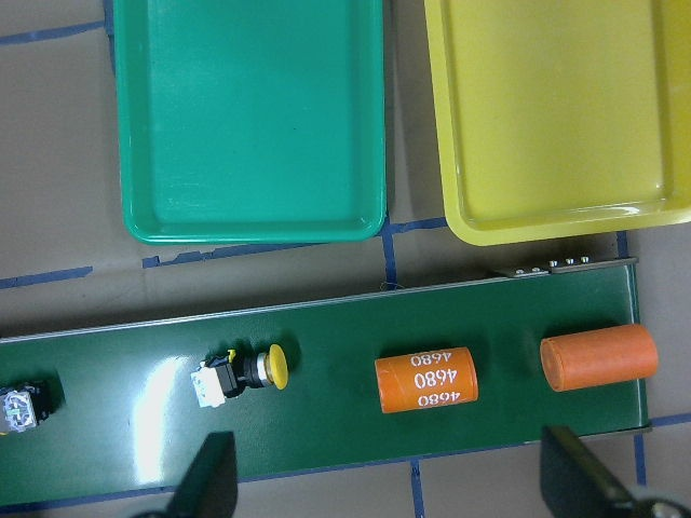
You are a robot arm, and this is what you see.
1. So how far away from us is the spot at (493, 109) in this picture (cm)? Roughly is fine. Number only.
50
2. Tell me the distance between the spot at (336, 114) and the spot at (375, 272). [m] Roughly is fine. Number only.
0.16
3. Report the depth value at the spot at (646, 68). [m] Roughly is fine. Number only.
0.49
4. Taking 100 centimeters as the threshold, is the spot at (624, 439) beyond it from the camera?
nope
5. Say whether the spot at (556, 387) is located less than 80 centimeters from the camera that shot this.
yep
